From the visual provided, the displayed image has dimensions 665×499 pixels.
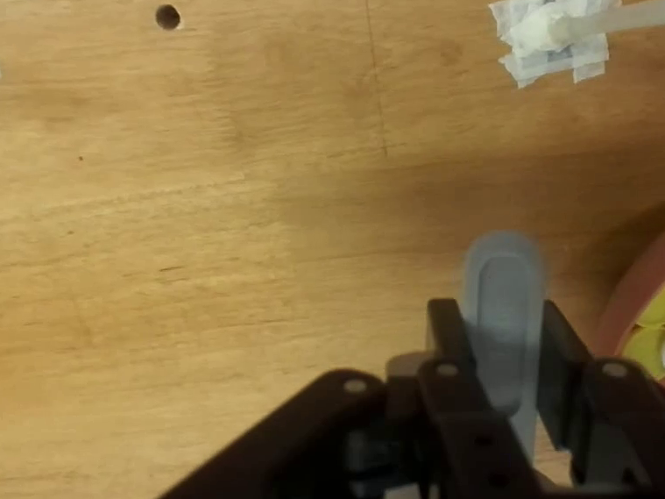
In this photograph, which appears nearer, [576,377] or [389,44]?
[576,377]

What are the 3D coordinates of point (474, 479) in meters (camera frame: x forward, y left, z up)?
(0.087, -0.020, -0.032)

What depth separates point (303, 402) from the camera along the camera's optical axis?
0.115 metres

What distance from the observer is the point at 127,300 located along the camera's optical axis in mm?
323

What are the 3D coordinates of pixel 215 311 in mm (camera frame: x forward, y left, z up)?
(321, 57, -31)

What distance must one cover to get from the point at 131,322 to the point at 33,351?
2.25 inches

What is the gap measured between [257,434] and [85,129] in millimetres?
222

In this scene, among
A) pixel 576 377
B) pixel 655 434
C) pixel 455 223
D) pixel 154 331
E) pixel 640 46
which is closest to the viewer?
pixel 655 434

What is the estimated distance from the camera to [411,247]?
0.978ft

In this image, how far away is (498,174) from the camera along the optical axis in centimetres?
28.0

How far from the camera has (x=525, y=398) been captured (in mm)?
155

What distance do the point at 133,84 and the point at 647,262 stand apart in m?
0.226

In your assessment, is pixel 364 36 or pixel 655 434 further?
pixel 364 36

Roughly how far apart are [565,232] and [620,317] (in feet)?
0.179

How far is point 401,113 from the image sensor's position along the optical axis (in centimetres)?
27.3

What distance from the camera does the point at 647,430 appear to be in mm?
97

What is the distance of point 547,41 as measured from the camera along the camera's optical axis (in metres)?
0.256

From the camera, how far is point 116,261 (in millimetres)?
314

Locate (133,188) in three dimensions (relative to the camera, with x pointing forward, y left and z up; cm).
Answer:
(29.8, 8.9, 2.8)

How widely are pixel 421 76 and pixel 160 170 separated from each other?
0.401 ft

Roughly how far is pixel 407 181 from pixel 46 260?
0.176m

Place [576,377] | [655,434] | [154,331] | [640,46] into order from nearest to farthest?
[655,434] → [576,377] → [640,46] → [154,331]
